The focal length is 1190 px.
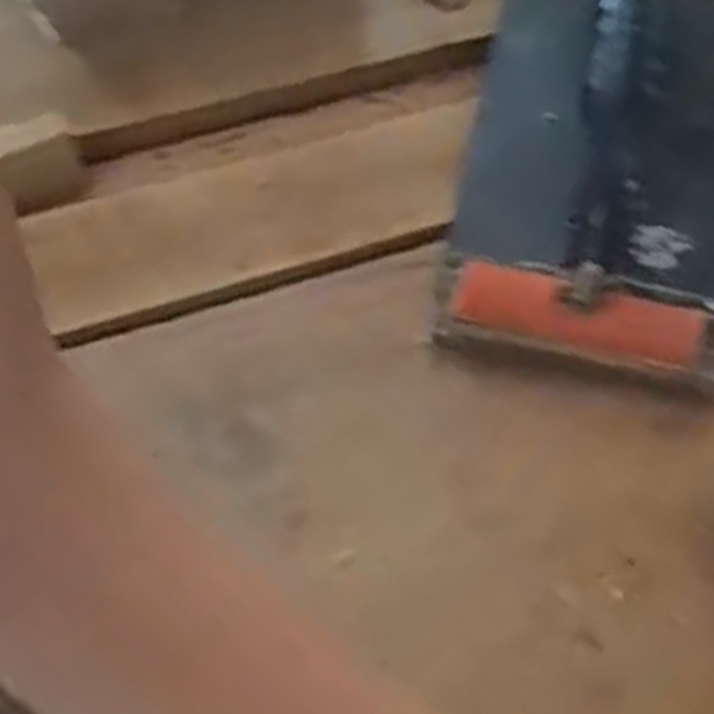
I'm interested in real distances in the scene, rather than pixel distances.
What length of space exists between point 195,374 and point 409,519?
0.294 feet

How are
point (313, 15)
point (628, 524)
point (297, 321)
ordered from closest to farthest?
point (628, 524) < point (297, 321) < point (313, 15)

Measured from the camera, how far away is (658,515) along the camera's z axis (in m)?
0.372

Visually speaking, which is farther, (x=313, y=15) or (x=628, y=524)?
(x=313, y=15)

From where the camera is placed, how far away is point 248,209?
1.412 feet

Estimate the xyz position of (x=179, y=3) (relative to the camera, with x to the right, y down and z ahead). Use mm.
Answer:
(-70, -140, 471)

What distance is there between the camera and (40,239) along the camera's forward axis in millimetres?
421

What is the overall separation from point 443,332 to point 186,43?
0.591 ft

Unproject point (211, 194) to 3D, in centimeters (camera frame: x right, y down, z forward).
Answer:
(-5.2, -5.9, 43.4)

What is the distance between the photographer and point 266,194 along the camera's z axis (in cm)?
43.5

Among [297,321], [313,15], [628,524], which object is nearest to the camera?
[628,524]

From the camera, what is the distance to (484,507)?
0.372 metres

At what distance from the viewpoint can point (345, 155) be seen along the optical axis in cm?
44.7

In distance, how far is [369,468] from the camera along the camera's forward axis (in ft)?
1.244

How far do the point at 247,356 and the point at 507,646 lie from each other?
12.9 centimetres

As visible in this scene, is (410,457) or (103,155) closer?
(410,457)

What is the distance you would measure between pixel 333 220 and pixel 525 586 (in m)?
0.150

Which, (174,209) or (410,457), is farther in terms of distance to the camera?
(174,209)

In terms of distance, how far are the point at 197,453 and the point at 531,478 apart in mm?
107

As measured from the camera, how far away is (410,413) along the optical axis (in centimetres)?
38.8

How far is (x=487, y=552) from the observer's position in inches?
14.34

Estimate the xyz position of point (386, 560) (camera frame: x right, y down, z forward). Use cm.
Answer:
(0.9, 6.1, 36.3)

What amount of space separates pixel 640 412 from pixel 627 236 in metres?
0.065
